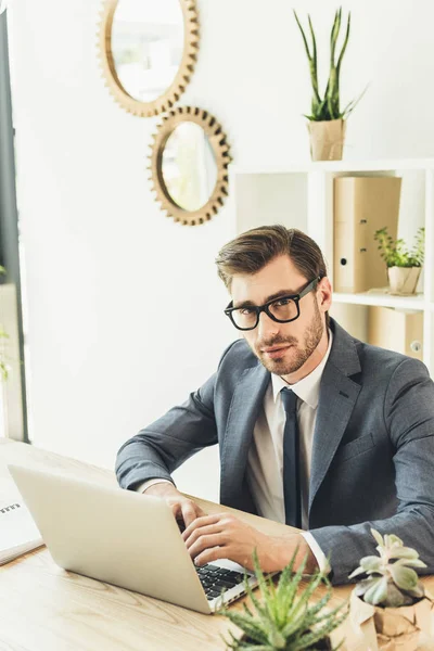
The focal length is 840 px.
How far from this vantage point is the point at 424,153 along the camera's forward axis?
2693mm

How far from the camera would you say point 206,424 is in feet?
7.18

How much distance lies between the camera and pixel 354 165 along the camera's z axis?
97.7 inches

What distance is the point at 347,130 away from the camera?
2900 mm

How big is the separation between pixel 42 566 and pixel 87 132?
8.40ft

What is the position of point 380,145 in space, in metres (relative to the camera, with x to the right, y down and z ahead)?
(0.54, -0.60, 2.81)

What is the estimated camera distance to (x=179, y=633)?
1.35 meters

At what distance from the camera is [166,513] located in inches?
53.2

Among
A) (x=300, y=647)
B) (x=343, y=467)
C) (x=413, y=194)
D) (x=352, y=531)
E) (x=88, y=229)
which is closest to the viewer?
(x=300, y=647)

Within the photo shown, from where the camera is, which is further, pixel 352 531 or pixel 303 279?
pixel 303 279

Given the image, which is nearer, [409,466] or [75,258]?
[409,466]

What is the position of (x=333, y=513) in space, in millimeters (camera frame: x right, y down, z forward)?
(255, 412, 1847)

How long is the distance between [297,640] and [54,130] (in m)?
3.33

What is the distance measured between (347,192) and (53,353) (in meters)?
2.12

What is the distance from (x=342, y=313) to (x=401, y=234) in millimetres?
346

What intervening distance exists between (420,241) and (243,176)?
0.64 metres

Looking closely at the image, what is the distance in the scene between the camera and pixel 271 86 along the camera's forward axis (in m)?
3.09

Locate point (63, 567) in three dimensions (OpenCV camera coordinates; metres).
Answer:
(-0.29, 0.46, 1.61)

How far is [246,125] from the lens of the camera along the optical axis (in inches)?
125

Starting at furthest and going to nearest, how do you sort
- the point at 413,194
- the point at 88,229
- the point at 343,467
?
the point at 88,229 > the point at 413,194 > the point at 343,467

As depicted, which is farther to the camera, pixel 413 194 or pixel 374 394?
pixel 413 194

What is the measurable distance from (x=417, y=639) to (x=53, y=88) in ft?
10.8

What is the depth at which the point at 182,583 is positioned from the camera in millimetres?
1404
